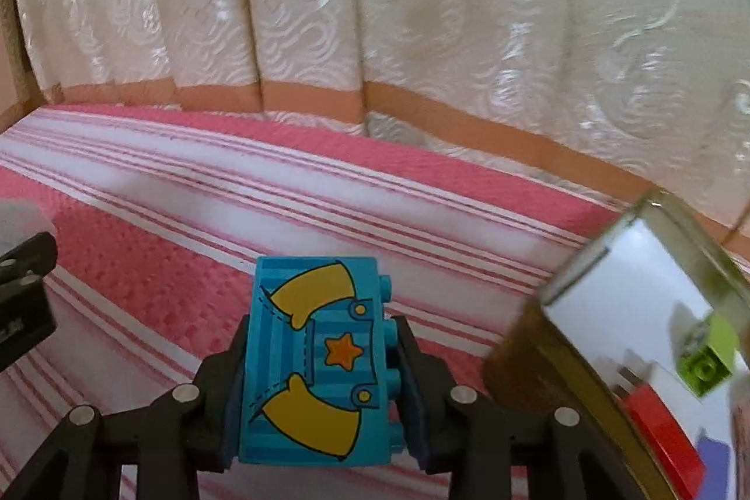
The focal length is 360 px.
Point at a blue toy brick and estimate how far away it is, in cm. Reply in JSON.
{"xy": [312, 362], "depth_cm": 9.0}
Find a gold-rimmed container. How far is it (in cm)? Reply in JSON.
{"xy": [551, 286], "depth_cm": 11.4}
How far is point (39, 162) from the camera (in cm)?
27.3
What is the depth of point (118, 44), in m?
0.300
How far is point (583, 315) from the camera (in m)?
0.155
